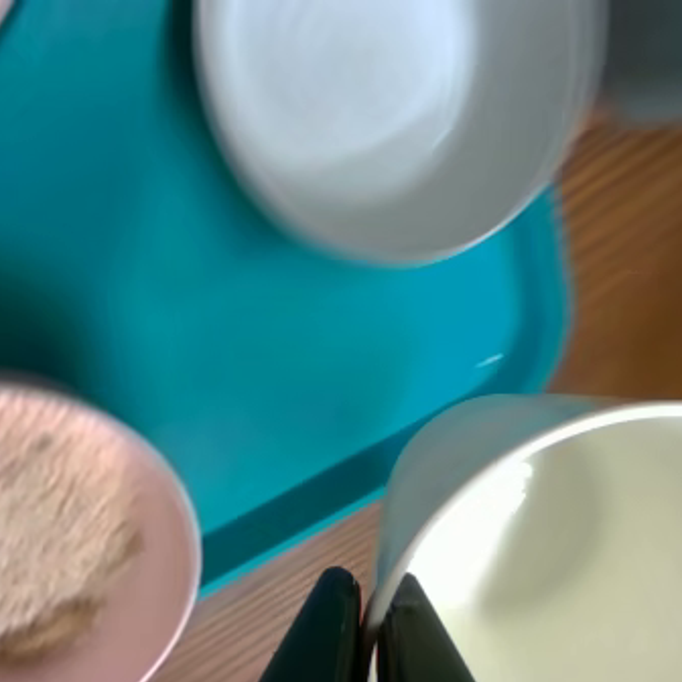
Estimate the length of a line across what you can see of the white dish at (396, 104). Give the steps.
Physical size ≈ 11.0 cm
Opposite edges: (216, 131), (573, 131)
Size in pixels = 573 − 216 = 357 px
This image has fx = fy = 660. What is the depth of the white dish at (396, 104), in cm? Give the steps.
Distance from the camera = focal length × physical size ÷ size in pixels = 660 × 11.0 ÷ 357 = 20.3 cm
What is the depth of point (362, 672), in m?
0.075
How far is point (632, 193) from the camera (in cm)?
28.8
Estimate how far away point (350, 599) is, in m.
0.082
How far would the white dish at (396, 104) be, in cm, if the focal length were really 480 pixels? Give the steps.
Distance from the camera = focal length × physical size ÷ size in pixels = 480 × 11.0 ÷ 357 = 14.8 cm
